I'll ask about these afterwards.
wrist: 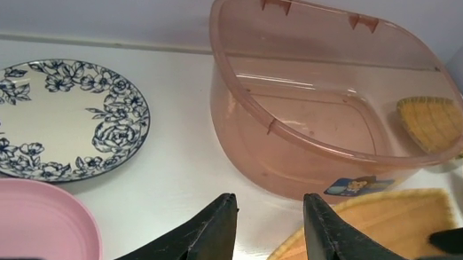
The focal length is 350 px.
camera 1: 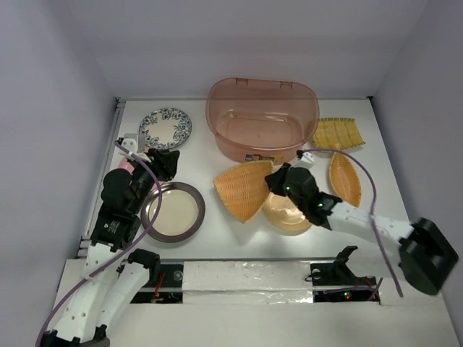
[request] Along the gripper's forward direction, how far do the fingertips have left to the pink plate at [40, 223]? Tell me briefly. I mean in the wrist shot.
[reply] 0.106 m more.
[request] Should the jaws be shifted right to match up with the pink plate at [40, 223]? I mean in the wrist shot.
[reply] No
